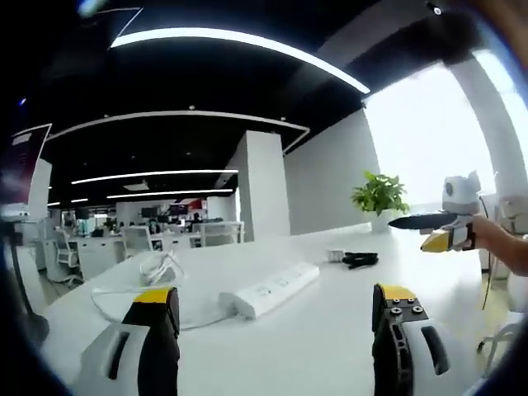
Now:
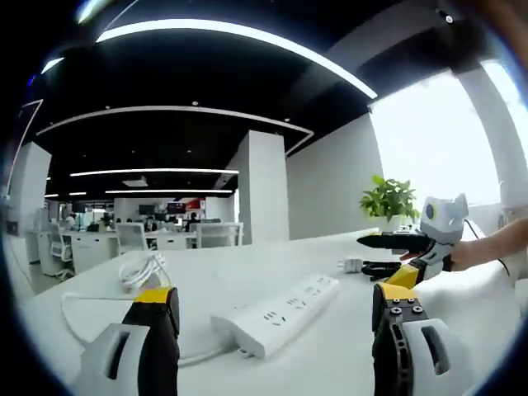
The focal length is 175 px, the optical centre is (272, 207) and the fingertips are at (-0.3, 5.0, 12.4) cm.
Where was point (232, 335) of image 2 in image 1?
[234, 304]
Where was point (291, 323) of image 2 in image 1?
[277, 295]
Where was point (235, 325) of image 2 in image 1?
[236, 295]
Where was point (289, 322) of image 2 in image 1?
[275, 294]
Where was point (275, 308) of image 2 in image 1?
[266, 284]
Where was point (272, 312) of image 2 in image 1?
[263, 287]
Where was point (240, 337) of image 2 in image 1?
[239, 304]
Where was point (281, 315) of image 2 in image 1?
[269, 289]
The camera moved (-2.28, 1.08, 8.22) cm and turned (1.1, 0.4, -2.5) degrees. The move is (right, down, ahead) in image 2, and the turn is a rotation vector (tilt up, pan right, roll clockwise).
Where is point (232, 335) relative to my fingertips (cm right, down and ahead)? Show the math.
In image 1: (234, 304)
Lens distortion: too large to triangulate
Depth ≈ 15.1 cm
Right of the camera ≈ -4.4 cm
Down from the camera ≈ 14.0 cm
From the fingertips = (right, down, depth) - fingertips = (-4.4, 14.0, 15.1) - (-0.3, 5.0, 12.4) = (-4.1, 9.0, 2.7) cm
Would closing now pinch that exact spot? no
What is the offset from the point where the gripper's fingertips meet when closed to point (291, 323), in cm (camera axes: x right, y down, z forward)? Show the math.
In image 1: (277, 295)
Lens distortion: too large to triangulate
Depth ≈ 16.5 cm
Right of the camera ≈ 2.2 cm
Down from the camera ≈ 13.1 cm
From the fingertips = (right, down, depth) - fingertips = (2.2, 13.1, 16.5) - (-0.3, 5.0, 12.4) = (2.5, 8.1, 4.1) cm
Would closing now pinch that exact spot? no
